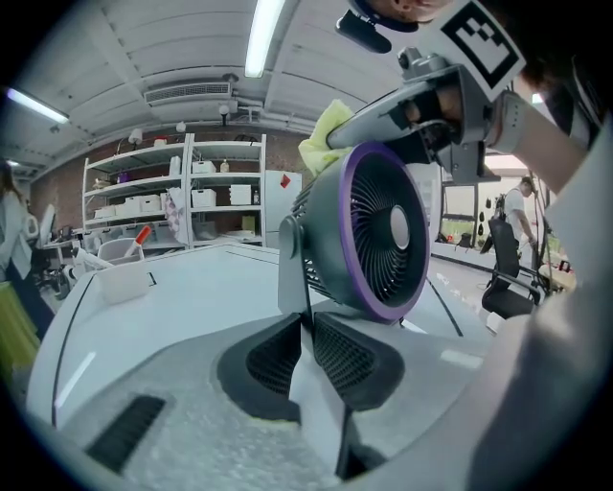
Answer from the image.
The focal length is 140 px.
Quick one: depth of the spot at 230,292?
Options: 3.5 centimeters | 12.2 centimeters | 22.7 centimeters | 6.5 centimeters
22.7 centimeters
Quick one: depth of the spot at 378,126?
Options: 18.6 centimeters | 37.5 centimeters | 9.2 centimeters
9.2 centimeters
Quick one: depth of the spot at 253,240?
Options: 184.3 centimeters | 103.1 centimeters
184.3 centimeters
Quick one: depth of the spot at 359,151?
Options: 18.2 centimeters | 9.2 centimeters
9.2 centimeters
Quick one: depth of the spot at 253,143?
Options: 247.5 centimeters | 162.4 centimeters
162.4 centimeters
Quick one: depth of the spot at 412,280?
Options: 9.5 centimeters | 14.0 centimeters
14.0 centimeters
